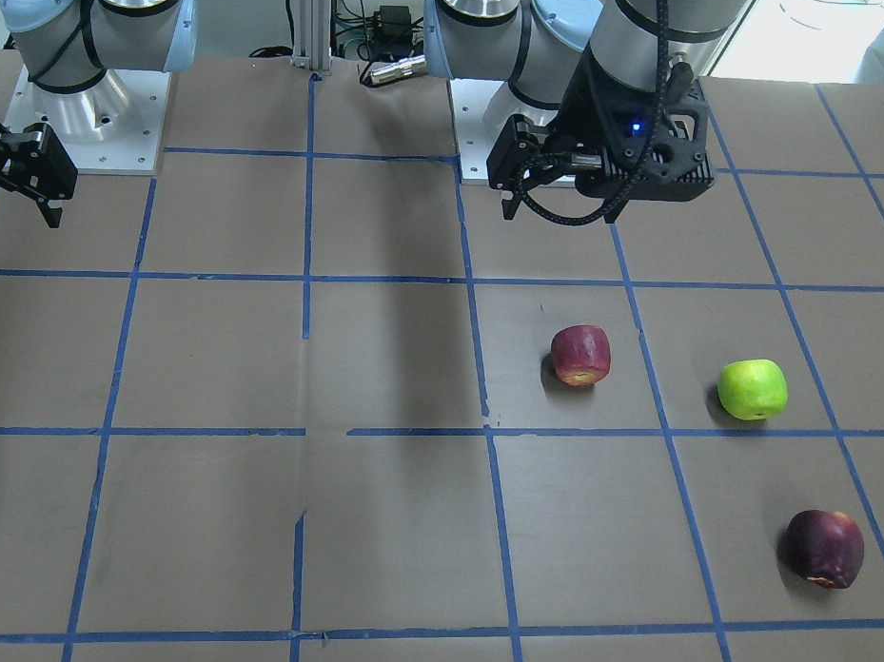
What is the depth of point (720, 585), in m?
0.779
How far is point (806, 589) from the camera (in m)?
0.778
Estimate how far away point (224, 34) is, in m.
2.284
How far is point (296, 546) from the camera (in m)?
0.782
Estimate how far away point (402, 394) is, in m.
0.886
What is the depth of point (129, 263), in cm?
97.1
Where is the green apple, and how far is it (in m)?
(748, 389), 0.840 m
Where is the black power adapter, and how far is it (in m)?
(391, 39), 2.224 m
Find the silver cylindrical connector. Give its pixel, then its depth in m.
(407, 67), 1.172 m
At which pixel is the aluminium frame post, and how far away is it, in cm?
(310, 43), 114.9 cm
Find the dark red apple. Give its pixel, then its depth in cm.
(826, 548), 74.6 cm
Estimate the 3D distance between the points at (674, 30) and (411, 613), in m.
0.625
